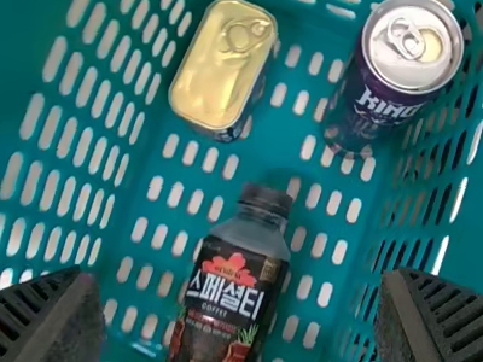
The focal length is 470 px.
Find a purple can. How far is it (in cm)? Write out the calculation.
Pixel: (371, 100)
Opposite edges: (353, 55), (435, 96)
Size in pixels = √((435 - 353)² + (96 - 55)²) = 92 px
True size ≈ 4.9 cm
Depth = focal length × true size / size in pixels = 470 × 4.9 / 92 = 25.0 cm
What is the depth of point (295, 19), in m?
0.399
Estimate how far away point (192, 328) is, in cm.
32.2
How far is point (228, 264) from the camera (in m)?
0.322
